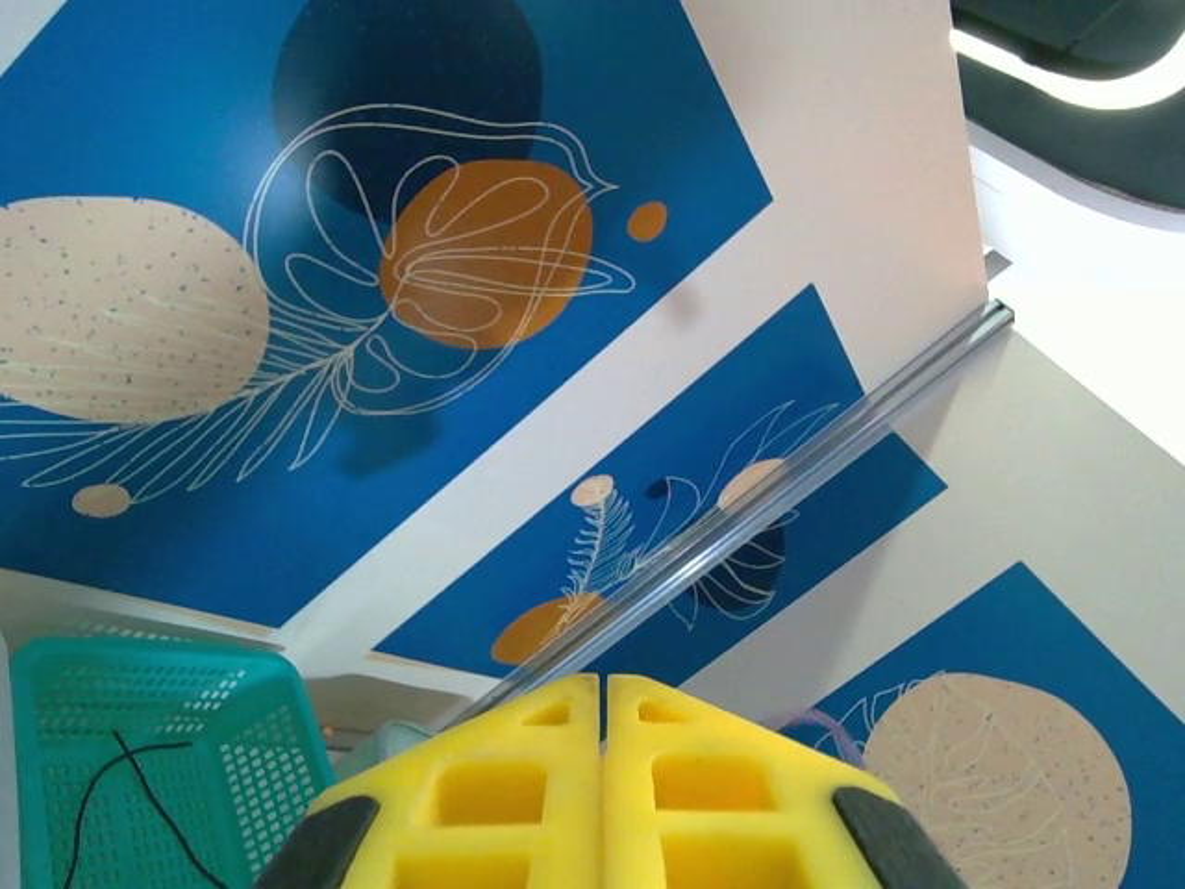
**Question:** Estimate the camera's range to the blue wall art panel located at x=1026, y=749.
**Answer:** roughly 28.7 inches

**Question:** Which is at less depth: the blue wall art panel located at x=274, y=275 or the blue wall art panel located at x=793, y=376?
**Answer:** the blue wall art panel located at x=274, y=275

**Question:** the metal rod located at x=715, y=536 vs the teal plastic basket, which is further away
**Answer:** the metal rod

